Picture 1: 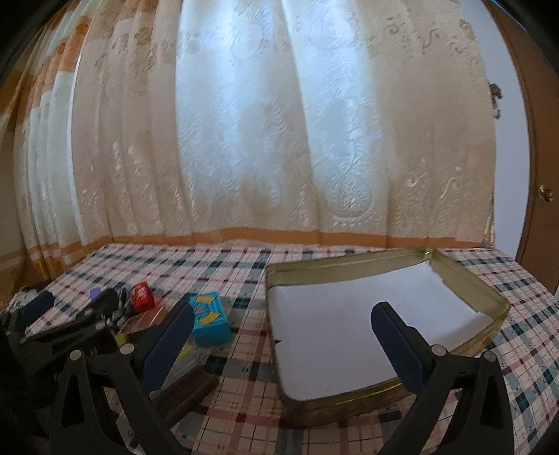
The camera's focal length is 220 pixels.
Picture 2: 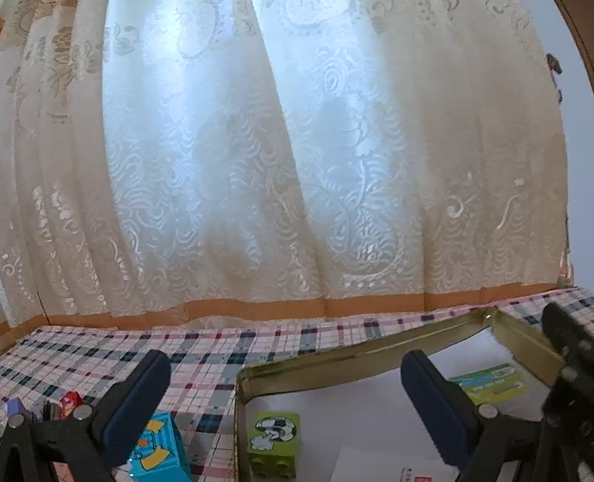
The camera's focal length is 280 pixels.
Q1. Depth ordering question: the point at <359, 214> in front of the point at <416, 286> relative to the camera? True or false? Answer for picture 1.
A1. false

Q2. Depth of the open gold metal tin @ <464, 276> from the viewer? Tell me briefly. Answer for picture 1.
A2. Looks like 0.231 m.

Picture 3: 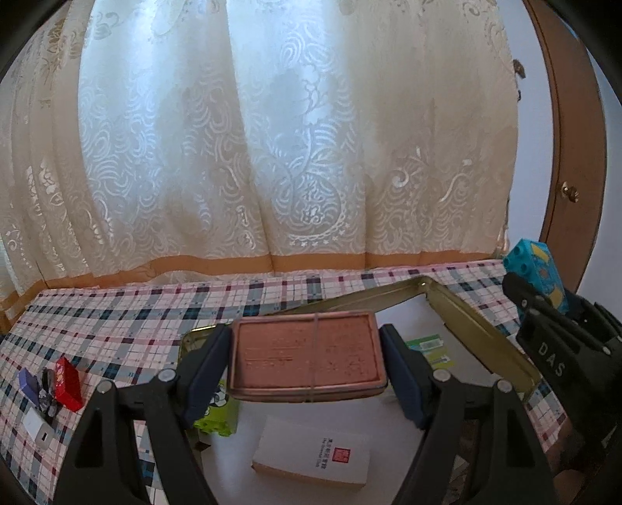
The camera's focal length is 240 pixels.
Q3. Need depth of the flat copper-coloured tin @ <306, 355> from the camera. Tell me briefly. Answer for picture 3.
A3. 0.105 m or so.

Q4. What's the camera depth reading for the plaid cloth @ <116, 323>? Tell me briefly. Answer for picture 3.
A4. Looks like 0.267 m.

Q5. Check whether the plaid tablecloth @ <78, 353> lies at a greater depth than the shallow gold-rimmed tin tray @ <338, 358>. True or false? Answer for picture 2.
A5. true

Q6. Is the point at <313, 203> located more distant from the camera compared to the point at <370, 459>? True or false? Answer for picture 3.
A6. true

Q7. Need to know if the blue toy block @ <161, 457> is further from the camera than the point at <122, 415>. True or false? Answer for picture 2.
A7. true

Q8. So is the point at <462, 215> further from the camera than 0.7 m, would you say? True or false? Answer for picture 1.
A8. false

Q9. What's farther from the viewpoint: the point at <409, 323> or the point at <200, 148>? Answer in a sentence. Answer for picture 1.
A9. The more distant is the point at <200, 148>.

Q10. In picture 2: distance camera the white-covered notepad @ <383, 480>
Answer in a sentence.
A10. Its depth is about 0.109 m.

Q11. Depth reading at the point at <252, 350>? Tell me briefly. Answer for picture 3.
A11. Maybe 0.108 m.

